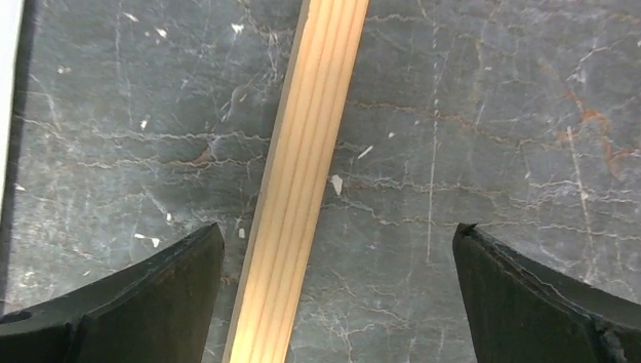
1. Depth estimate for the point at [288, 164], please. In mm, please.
163
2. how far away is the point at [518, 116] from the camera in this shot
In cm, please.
19.7
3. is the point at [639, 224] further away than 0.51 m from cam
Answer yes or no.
no
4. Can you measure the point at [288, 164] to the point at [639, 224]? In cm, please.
19.0
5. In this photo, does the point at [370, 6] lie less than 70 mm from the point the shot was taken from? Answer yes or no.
no
